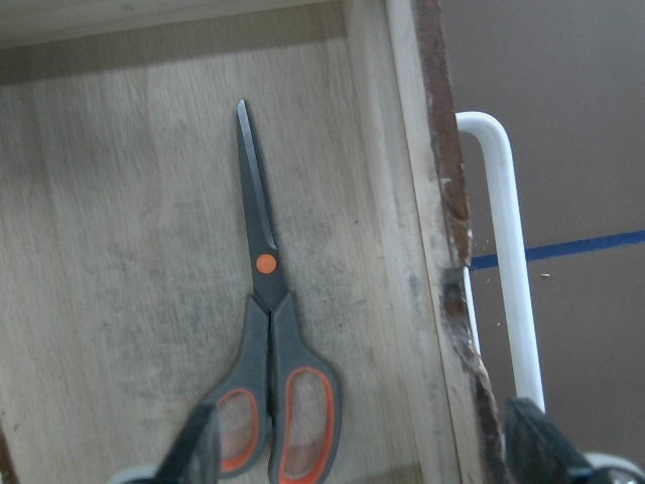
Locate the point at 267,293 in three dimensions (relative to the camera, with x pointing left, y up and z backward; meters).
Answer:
(0.028, -0.025, -0.230)

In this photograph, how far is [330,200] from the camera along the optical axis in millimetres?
235

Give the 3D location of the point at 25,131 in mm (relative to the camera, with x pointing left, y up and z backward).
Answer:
(138, 52, -216)

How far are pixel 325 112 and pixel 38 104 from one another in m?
0.133

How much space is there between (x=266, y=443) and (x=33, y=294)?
0.133 meters

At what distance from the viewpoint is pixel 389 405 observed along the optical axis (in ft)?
0.811

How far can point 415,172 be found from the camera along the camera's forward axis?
19.7 centimetres

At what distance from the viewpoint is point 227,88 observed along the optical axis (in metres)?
0.224

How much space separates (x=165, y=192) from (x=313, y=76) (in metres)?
0.091

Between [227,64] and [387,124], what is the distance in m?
0.085

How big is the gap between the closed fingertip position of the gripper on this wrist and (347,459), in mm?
103

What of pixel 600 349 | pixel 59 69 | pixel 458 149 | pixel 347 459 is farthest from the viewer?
pixel 600 349

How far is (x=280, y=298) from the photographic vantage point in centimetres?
23.1

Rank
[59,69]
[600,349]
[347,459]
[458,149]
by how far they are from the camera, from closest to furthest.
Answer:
[458,149], [59,69], [347,459], [600,349]

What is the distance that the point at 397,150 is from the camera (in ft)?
0.658

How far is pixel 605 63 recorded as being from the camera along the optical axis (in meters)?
0.347

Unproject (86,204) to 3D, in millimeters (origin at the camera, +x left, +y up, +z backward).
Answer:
(112, 19, -221)

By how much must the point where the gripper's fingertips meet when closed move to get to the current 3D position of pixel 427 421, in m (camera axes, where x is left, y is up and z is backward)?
(-0.037, -0.027, -0.063)

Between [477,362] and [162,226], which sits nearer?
[477,362]

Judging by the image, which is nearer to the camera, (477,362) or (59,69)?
(477,362)

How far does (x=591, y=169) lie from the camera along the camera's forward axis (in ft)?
1.163

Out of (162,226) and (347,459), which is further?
(347,459)

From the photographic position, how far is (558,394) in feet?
1.217

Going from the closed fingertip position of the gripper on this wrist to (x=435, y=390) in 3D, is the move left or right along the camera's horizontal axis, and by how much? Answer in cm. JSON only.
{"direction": "right", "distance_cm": 3.9}

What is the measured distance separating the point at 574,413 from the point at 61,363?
0.367 m

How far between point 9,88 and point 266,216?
0.131 m

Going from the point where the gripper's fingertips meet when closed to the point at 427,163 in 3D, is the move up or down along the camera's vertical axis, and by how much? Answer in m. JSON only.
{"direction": "up", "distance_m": 0.089}
